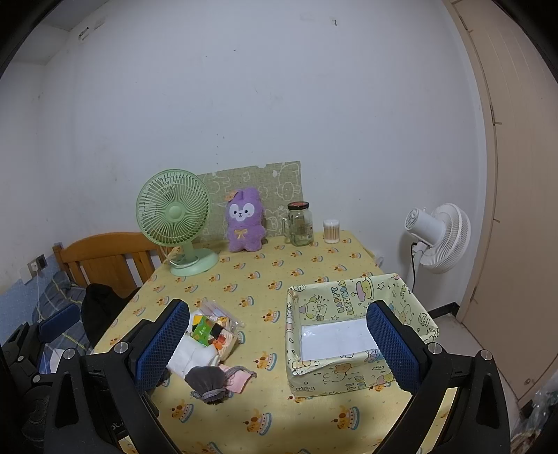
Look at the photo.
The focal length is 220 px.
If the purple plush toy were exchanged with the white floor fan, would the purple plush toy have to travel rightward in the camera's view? yes
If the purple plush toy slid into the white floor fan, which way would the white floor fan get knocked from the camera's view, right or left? right
